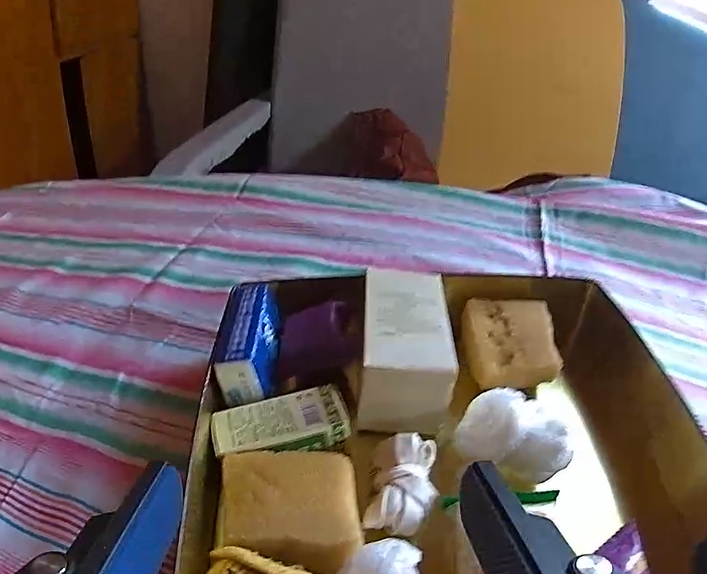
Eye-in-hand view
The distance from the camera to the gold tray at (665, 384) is 25.9 cm.
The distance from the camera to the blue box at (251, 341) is 27.3 cm.
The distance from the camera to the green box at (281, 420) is 25.1 cm.
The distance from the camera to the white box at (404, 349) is 26.3 cm.
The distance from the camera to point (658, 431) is 26.3 cm.
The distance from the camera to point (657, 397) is 26.7 cm.
